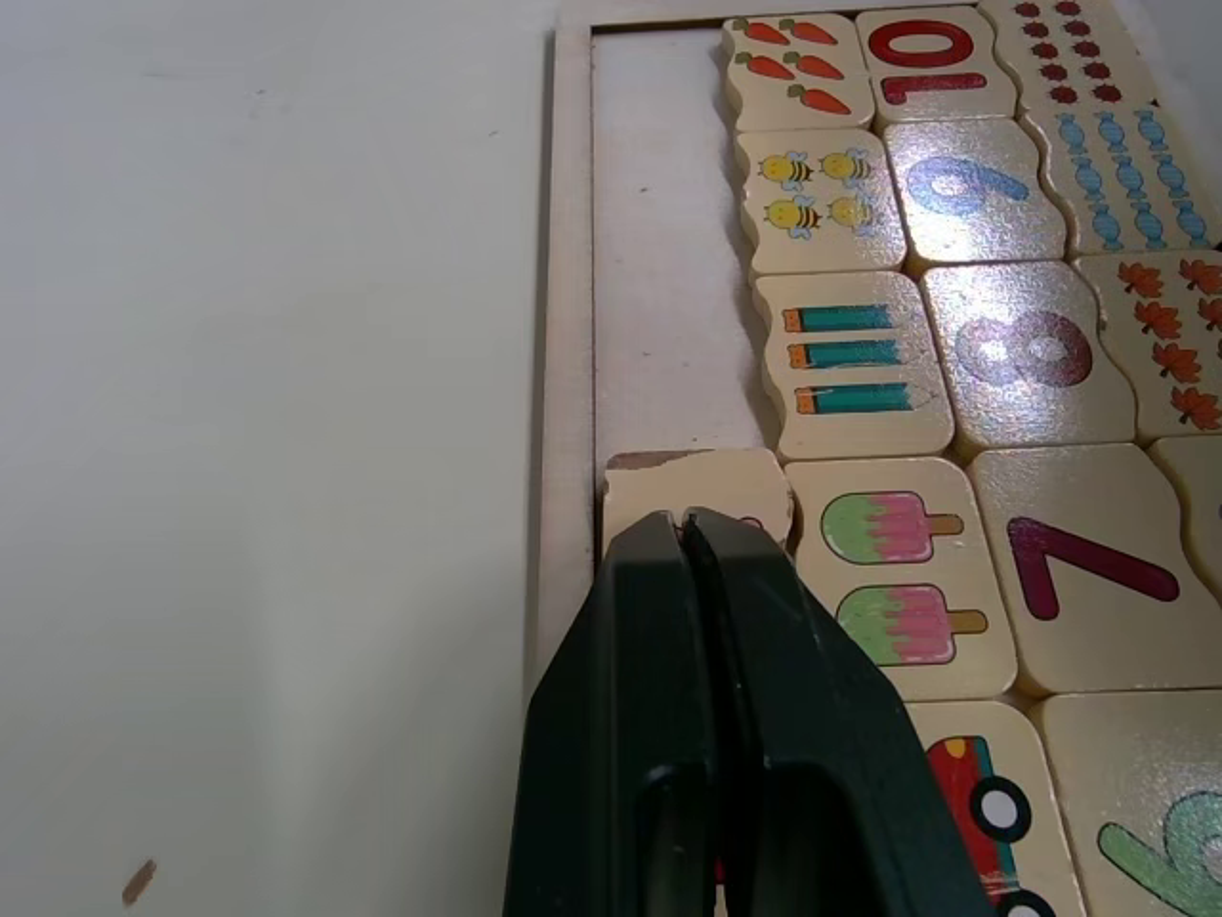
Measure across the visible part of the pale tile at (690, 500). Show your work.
True span ≈ 2.8 cm
Edge pixels: (603, 502), (794, 498)
Span in pixels = √((794 - 603)² + (502 - 498)²) = 191 px
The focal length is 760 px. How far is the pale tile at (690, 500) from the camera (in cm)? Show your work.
Depth = focal length × true span / span in pixels = 760 × 2.8 / 191 = 11.1 cm
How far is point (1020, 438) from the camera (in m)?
0.12
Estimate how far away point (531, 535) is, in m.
0.12
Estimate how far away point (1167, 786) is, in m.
0.09
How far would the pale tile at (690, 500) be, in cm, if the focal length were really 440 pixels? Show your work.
Depth = focal length × true span / span in pixels = 440 × 2.8 / 191 = 6.5 cm
